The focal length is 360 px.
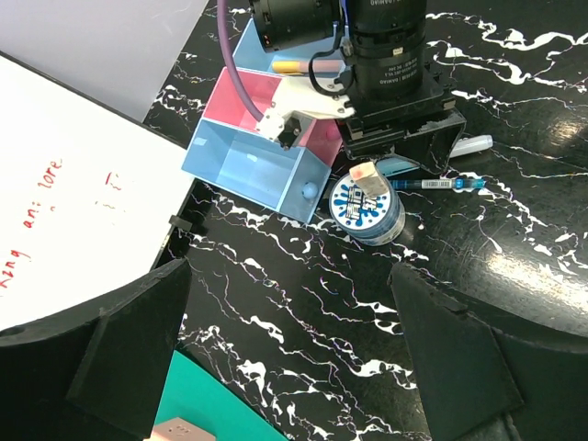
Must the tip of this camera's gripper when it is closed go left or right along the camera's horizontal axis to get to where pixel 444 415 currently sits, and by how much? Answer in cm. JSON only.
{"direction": "right", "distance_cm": 4.3}

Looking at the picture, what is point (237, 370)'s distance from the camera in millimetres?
434

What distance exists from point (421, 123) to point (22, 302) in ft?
1.72

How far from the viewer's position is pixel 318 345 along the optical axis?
1.311 ft

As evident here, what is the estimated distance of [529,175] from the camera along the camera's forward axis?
13.78 inches

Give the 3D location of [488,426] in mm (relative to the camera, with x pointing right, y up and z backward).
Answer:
(42, -44, -77)

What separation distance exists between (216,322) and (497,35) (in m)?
0.48

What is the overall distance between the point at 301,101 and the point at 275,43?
5.7cm

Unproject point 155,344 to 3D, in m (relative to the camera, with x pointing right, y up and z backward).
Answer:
(-0.045, -0.039, -0.114)

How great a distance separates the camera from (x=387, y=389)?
35.9 centimetres

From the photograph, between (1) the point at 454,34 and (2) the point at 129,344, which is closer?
(2) the point at 129,344

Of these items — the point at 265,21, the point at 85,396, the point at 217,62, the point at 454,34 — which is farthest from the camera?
the point at 217,62

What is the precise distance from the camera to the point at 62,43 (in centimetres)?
49.4

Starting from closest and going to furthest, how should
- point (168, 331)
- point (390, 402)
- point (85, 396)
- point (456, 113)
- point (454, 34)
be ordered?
point (85, 396) < point (168, 331) < point (456, 113) < point (390, 402) < point (454, 34)

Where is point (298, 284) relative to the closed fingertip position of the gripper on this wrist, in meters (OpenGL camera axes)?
(0.005, -0.053, -0.279)

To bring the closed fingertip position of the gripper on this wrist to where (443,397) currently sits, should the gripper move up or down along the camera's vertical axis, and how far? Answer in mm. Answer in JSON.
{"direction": "down", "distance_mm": 29}

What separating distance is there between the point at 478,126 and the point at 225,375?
41.0 centimetres

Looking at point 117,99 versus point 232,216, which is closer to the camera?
point 232,216

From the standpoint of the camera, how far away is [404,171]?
39.4 centimetres

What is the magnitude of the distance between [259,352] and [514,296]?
0.28 metres

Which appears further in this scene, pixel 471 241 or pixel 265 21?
pixel 471 241

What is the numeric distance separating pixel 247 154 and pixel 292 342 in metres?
0.26

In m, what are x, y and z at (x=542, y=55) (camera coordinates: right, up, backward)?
(0.259, 0.176, -0.371)

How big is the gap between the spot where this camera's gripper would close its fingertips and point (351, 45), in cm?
19.5

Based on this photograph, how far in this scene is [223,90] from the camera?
1.554ft

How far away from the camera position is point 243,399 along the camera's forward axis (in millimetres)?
422

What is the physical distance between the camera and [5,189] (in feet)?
1.46
